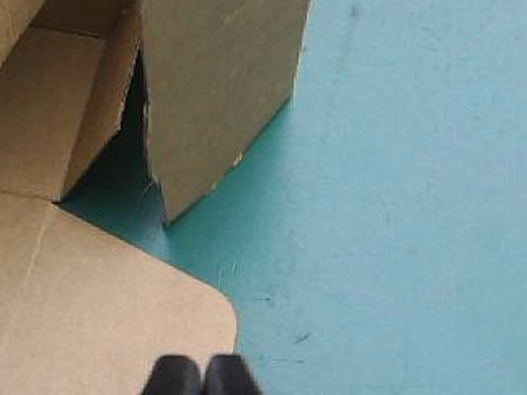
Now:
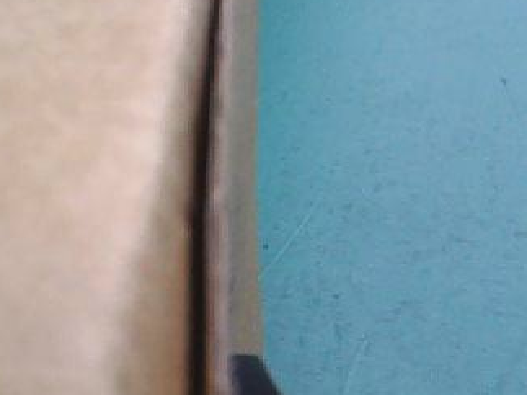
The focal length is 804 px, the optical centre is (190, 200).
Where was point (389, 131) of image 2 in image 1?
out of view
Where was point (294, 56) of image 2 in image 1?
out of view
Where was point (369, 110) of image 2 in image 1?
out of view
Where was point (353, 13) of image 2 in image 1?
out of view
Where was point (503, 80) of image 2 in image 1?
out of view
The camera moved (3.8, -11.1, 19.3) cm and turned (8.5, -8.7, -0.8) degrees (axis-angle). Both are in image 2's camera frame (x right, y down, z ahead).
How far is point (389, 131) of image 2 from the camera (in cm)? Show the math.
Match in image 1: out of view, so can't triangulate
Estimated depth ≈ 30.9 cm
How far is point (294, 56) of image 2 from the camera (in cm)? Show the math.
Match in image 1: out of view, so can't triangulate
Estimated depth ≈ 33.6 cm
